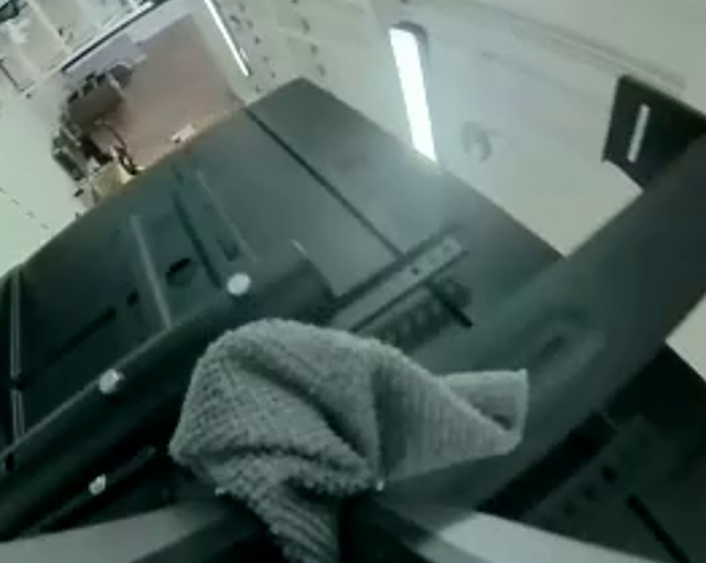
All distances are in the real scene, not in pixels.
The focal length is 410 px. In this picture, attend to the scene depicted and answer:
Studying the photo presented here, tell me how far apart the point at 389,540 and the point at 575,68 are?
1896 mm

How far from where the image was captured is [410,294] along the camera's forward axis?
321 mm

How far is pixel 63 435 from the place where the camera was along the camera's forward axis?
19.7 centimetres

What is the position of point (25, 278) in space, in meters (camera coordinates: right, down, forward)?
(-0.518, -0.004, 0.530)

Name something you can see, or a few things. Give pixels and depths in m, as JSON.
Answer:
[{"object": "cloth", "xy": [324, 429], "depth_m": 0.092}]

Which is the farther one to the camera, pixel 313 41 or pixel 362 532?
pixel 313 41

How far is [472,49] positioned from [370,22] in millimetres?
654

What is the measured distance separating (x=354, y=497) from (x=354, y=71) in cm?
340.8

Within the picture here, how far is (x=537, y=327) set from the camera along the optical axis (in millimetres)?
210

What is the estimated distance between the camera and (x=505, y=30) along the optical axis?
5.351 ft

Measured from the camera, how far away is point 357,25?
8.345 ft

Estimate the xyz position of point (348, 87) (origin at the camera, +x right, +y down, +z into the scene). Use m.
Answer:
(-0.020, -1.690, 3.332)

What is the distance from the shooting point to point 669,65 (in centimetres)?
110.4

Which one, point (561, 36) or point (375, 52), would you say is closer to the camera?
point (561, 36)

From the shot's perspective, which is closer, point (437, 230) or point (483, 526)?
point (483, 526)

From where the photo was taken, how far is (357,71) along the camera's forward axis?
3.006 m

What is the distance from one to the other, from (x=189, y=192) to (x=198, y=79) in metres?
5.504

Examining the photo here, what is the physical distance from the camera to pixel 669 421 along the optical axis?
255 millimetres
